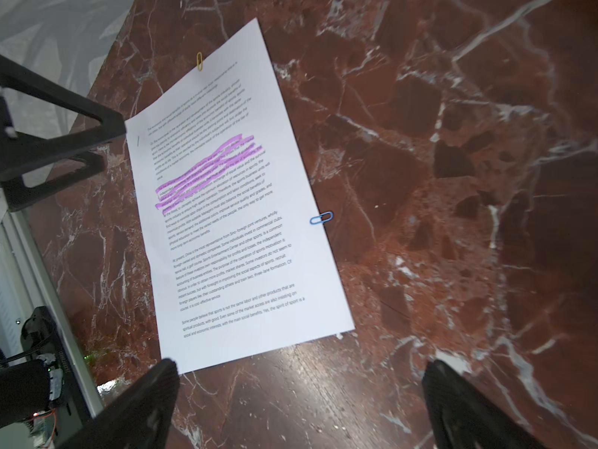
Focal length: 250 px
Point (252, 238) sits 0.24 metres from the camera.
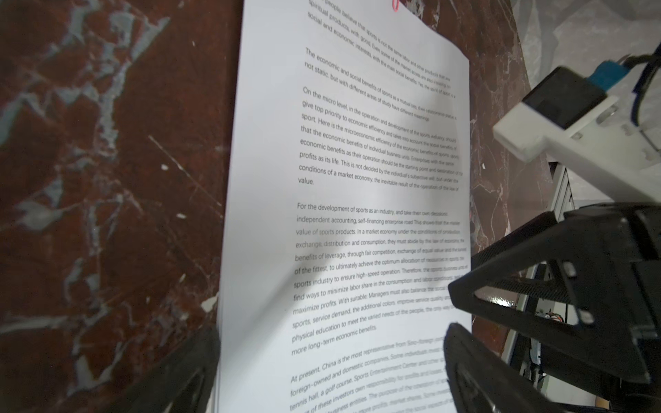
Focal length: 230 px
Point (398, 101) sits 0.17 metres from the camera.
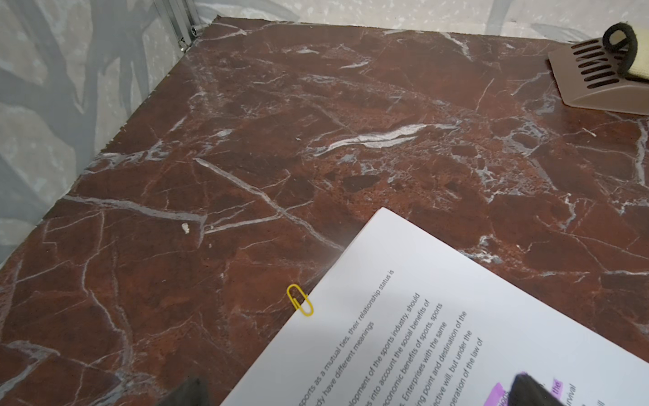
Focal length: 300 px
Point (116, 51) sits 0.36 metres from the camera.
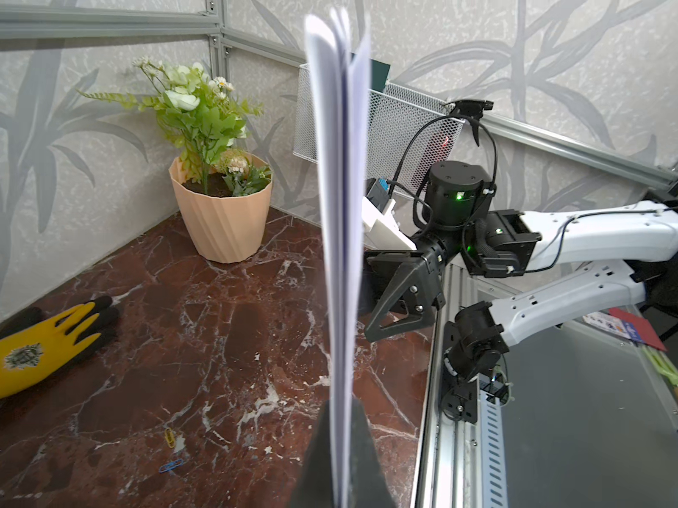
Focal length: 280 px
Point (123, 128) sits 0.59 metres from the camera.
